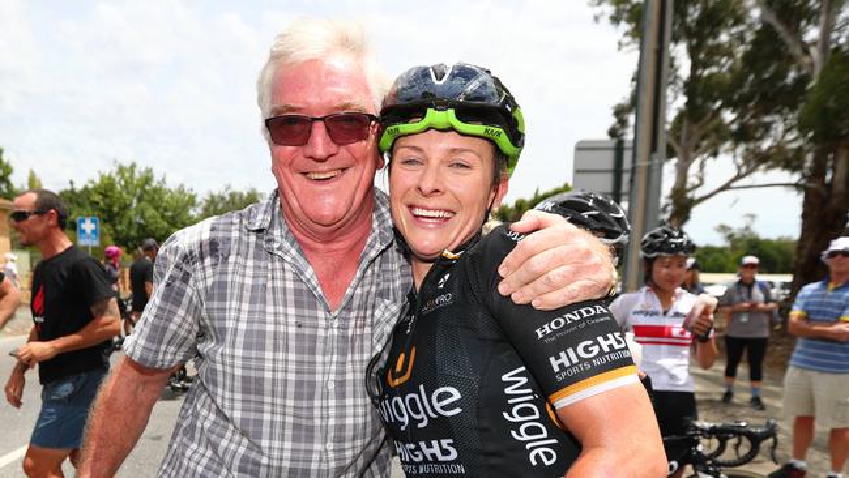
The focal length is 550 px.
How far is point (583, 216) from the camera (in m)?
2.037
